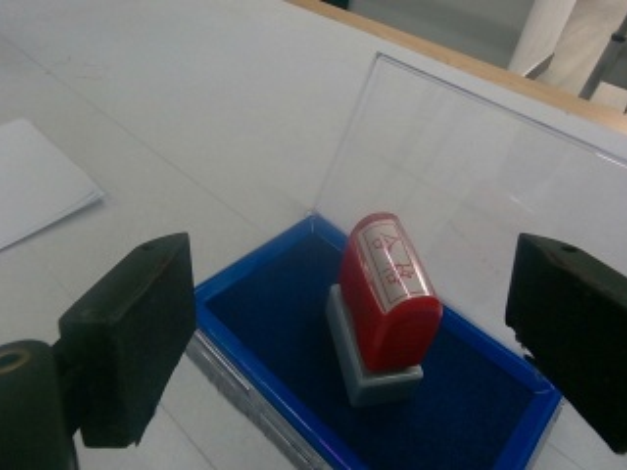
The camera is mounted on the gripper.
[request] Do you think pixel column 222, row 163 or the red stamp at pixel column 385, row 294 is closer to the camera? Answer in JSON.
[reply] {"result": "red stamp at pixel column 385, row 294"}
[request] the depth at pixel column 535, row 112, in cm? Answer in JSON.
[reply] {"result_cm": 36.8}
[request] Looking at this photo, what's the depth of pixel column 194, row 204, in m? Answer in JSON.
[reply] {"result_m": 0.240}
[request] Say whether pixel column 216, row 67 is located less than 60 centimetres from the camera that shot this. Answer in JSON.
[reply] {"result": true}
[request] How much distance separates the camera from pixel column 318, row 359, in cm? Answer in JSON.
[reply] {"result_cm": 16.3}
